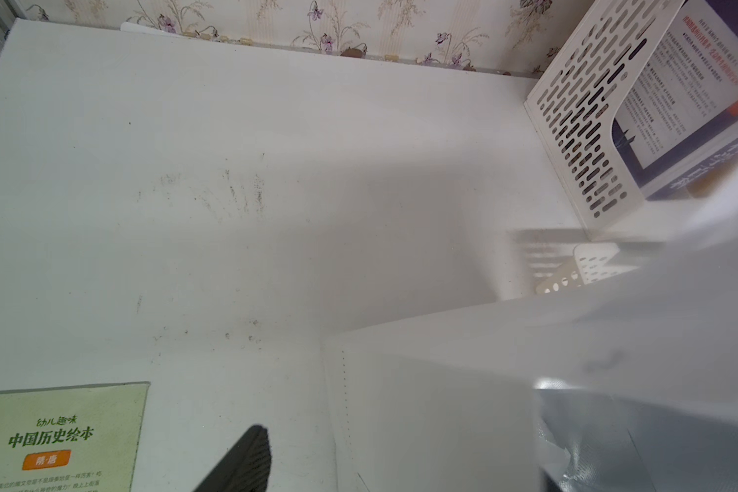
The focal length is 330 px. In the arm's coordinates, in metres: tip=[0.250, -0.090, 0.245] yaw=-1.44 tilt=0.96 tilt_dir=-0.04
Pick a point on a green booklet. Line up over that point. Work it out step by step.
Green booklet: pixel (23, 460)
Going straight down, the gripper lands at: (313, 433)
Error right in the picture ≈ -0.217 m
Error up in the picture ≈ -0.019 m
Picture right, in the arm's axes = (cos(yaw), sin(yaw)) = (cos(-1.44), sin(-1.44)) = (0.130, -0.991)
Picture up, in the arm's axes = (-sin(yaw), cos(yaw)) = (0.991, 0.130)
Move = error right × picture right + error up × picture up = -0.217 × (0.130, -0.991) + (-0.019) × (0.991, 0.130) = (-0.047, 0.213) m
New position = tip + move = (0.250, -0.090) + (-0.047, 0.213) = (0.203, 0.123) m
Distance to move = √((-0.047)² + 0.213²) = 0.218 m
Lined up already (within 0.02 m)? 0.218 ≥ 0.02, so no
